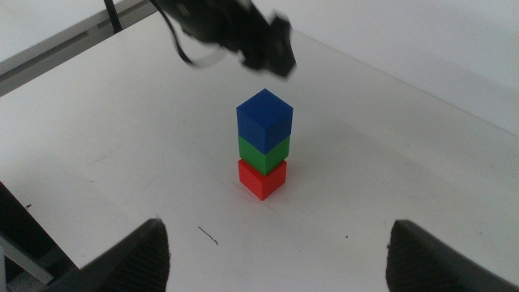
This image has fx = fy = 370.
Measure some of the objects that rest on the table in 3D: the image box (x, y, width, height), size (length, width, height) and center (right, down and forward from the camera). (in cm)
1. red cube: [238, 159, 49, 42], [6.6, 3.4, 4.9], [0.4, 5.3, 52.6] cm

